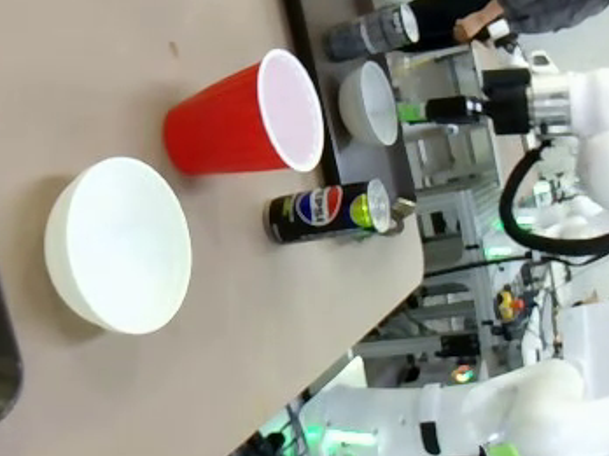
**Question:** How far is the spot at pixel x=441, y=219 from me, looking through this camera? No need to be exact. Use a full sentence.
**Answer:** The camera is separated from the spot at pixel x=441, y=219 by 100 in.

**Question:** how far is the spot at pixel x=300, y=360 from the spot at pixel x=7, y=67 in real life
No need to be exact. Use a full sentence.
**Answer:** Measured point to point, the spot at pixel x=7, y=67 and the spot at pixel x=300, y=360 are 16 in apart.

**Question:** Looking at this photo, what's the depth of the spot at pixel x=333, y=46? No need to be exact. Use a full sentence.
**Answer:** In this image, the depth of the spot at pixel x=333, y=46 is roughly 31 in.

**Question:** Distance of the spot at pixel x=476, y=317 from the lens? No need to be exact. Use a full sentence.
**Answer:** The picture puts the spot at pixel x=476, y=317 at a depth of 104 in.

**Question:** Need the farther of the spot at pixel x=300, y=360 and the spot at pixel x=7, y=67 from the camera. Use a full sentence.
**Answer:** As for the spot at pixel x=300, y=360 and the spot at pixel x=7, y=67, the farther away is the spot at pixel x=300, y=360.

